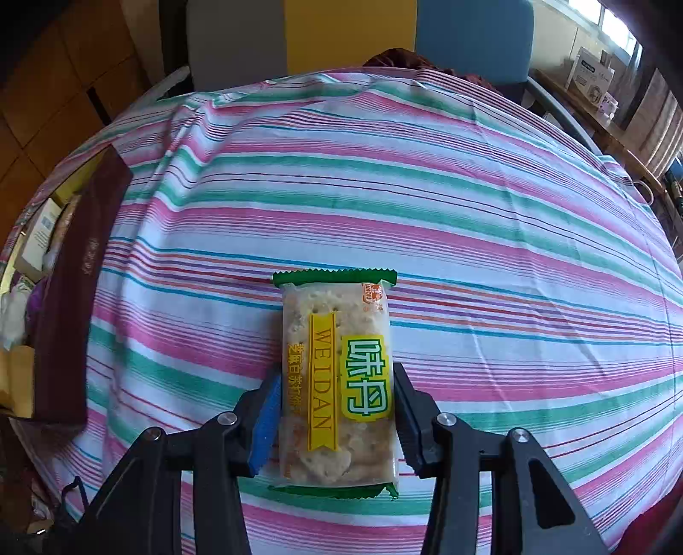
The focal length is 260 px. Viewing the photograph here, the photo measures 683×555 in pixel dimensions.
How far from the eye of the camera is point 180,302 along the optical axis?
0.14 meters

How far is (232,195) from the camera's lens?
18.0 centimetres

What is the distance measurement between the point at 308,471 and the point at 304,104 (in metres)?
0.32

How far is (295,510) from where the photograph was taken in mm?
97

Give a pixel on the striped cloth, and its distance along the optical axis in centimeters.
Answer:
(426, 192), 18.0 centimeters

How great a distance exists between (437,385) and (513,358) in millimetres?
55

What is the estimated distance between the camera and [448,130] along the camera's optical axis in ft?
0.72

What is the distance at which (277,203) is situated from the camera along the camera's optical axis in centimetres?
17.5

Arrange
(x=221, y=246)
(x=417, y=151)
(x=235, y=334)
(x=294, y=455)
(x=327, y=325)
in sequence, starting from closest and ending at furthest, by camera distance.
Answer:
1. (x=294, y=455)
2. (x=327, y=325)
3. (x=235, y=334)
4. (x=221, y=246)
5. (x=417, y=151)

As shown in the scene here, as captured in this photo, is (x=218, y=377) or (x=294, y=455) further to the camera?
(x=218, y=377)

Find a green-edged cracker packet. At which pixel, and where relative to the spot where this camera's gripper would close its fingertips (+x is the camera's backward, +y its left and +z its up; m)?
(336, 375), offset (0.025, 0.001, 0.005)

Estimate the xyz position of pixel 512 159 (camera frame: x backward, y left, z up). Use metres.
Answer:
(-0.206, -0.191, 0.150)

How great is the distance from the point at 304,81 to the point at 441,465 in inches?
14.67

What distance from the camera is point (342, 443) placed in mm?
92

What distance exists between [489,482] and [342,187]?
216mm

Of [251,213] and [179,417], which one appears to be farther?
[251,213]

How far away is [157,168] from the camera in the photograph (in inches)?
7.89

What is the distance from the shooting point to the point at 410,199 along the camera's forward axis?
177 mm

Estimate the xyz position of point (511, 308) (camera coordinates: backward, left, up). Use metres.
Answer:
(-0.142, -0.113, -0.007)
